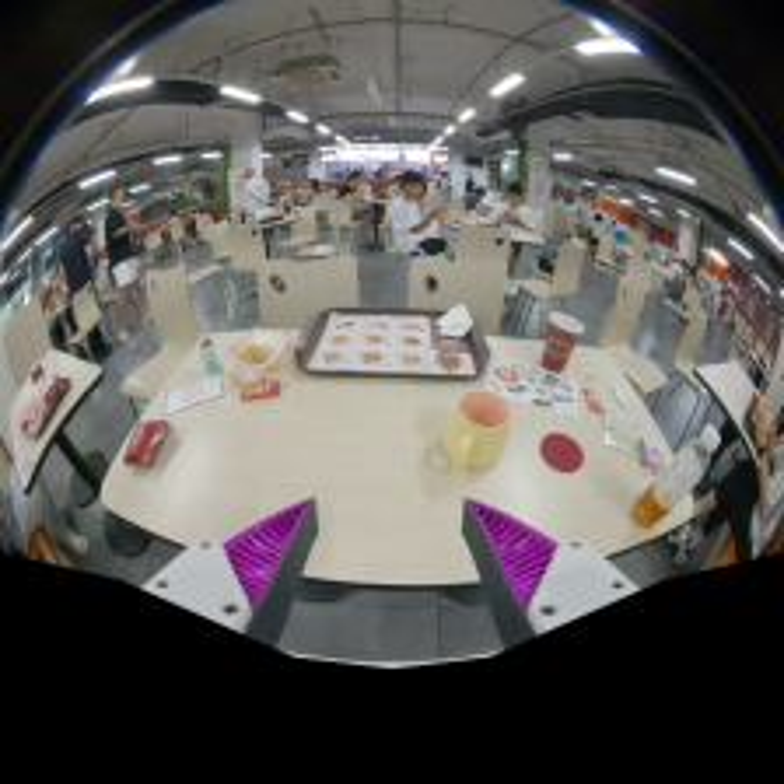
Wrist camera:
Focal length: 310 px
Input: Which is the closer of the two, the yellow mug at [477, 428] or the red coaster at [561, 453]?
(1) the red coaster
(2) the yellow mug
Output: (2) the yellow mug
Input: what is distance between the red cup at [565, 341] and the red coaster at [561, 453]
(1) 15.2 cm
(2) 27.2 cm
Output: (2) 27.2 cm
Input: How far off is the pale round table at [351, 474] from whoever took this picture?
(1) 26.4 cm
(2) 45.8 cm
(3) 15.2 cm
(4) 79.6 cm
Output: (2) 45.8 cm
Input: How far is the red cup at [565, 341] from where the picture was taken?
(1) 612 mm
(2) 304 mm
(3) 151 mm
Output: (1) 612 mm
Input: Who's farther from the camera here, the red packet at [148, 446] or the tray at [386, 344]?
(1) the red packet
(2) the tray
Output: (2) the tray
